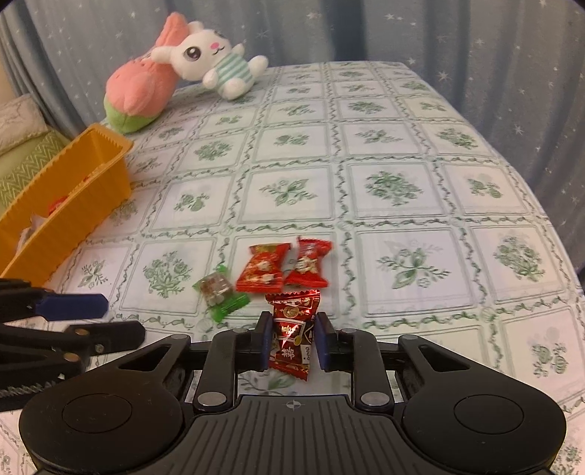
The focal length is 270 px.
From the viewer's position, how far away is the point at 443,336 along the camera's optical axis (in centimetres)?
15.4

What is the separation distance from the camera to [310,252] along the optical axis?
19.2 cm

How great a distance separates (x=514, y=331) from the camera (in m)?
0.142

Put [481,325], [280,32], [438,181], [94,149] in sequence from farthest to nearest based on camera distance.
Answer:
[280,32] → [94,149] → [438,181] → [481,325]

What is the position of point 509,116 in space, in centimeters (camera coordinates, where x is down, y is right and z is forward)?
(-32.7, 56.4, 51.1)

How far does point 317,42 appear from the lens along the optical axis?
0.512m

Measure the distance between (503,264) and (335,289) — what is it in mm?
141

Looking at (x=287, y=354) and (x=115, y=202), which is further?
(x=115, y=202)

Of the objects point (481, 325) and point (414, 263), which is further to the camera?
point (414, 263)

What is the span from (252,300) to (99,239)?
0.704ft

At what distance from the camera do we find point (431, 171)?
9.98 inches

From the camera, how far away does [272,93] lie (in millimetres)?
436

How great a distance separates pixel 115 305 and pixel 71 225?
12.6 centimetres

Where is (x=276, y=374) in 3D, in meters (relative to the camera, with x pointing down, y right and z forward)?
(0.084, -0.010, 0.157)

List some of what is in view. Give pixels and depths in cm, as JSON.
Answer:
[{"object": "dark red foil-wrapped candy", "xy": [292, 331], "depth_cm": 13.1}, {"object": "green-patterned tablecloth", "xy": [405, 188], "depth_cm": 24.4}, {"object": "orange ribbed plastic tray", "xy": [76, 203], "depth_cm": 23.5}]

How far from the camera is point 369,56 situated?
22.41 inches

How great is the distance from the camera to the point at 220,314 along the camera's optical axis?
187mm

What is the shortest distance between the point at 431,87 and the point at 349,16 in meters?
0.306
